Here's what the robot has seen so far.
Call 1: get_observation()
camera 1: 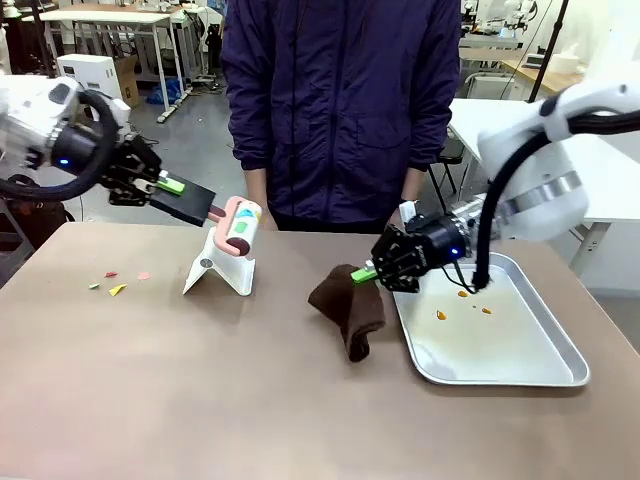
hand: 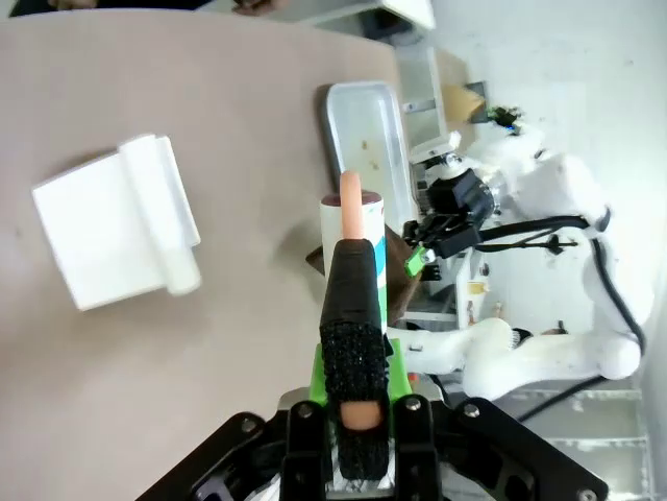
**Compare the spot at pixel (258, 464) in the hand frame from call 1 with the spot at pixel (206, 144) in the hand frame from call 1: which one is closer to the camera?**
the spot at pixel (258, 464) in the hand frame from call 1

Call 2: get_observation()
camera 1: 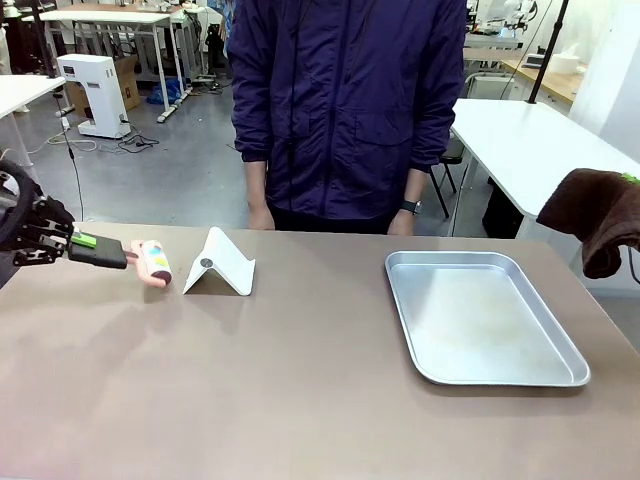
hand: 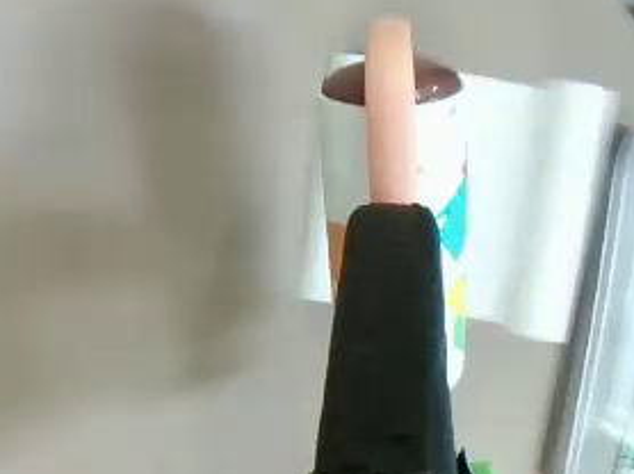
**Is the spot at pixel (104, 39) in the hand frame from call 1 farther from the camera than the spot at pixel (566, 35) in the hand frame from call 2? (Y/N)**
N

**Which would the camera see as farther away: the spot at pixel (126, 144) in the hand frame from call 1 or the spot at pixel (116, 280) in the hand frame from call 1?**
the spot at pixel (116, 280) in the hand frame from call 1

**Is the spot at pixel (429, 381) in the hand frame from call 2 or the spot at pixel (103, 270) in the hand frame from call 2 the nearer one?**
the spot at pixel (429, 381) in the hand frame from call 2

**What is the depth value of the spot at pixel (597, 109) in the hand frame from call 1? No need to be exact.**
2859 millimeters

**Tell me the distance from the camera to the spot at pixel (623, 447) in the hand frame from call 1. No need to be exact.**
2552 millimeters

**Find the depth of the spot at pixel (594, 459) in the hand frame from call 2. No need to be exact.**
848 millimeters

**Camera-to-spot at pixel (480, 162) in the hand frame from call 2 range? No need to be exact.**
338 millimeters

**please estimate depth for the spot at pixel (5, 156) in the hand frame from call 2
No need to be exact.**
210 millimeters

